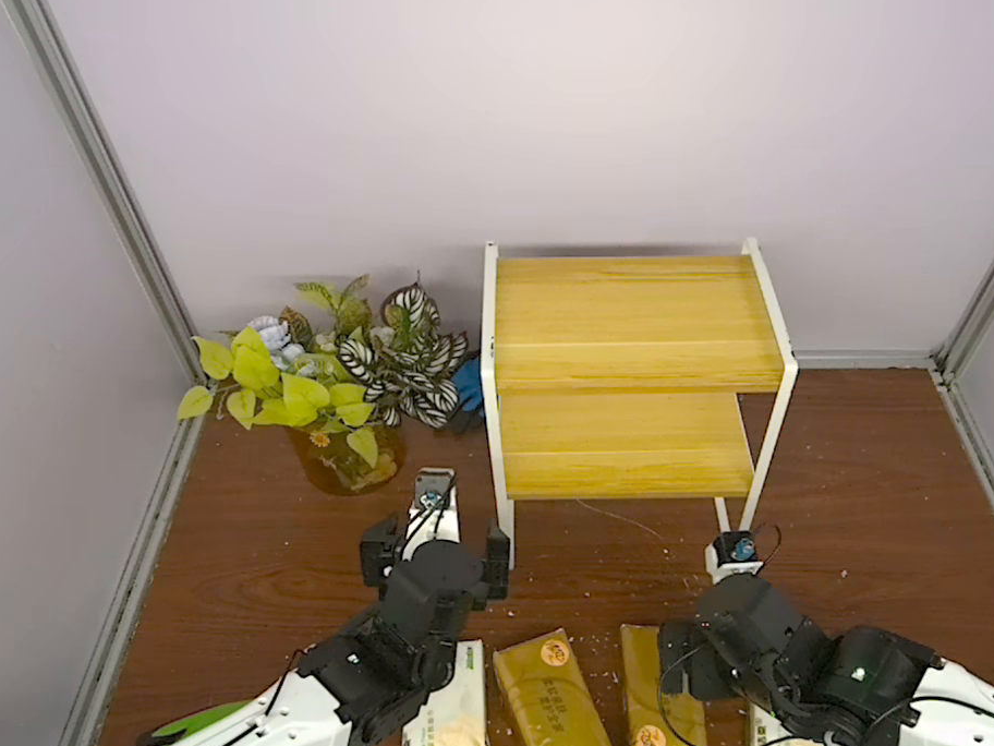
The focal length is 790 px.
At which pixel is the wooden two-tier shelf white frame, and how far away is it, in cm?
(621, 380), 76.4 cm
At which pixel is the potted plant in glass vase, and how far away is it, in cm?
(347, 369), 85.0 cm
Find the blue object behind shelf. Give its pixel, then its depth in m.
(471, 397), 1.154 m
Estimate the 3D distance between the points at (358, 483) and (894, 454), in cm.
76.2
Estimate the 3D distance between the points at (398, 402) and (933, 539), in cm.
74.1
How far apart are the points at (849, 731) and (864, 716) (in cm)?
1.5
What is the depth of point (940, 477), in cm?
112.7
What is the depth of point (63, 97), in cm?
90.7
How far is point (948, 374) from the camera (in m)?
1.261
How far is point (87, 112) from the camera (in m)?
0.936
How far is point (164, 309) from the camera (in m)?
1.153
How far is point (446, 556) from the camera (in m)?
0.627
